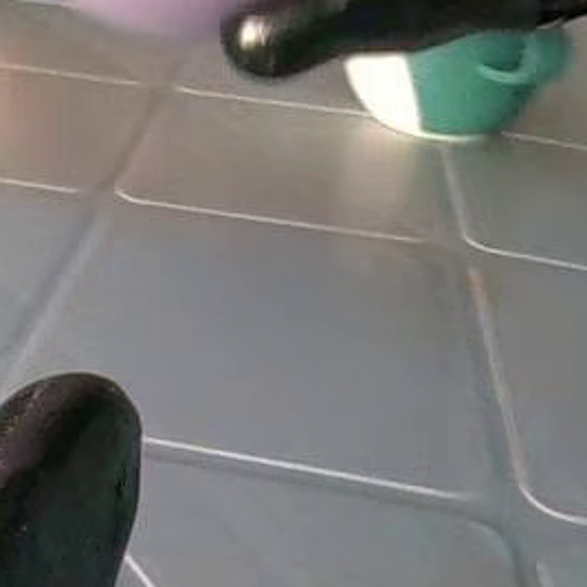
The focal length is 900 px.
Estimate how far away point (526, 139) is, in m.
0.329
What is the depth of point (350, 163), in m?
0.296
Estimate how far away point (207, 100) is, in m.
0.339
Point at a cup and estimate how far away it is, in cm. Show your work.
Position in the image: (464, 89)
Edges: (365, 105), (564, 70)
Apparent span = √((564 - 365)² + (105 - 70)²) = 202 px
Real span ≈ 7.2 cm
Depth = focal length × real span / apparent span = 900 × 7.2 / 202 = 32.1 cm
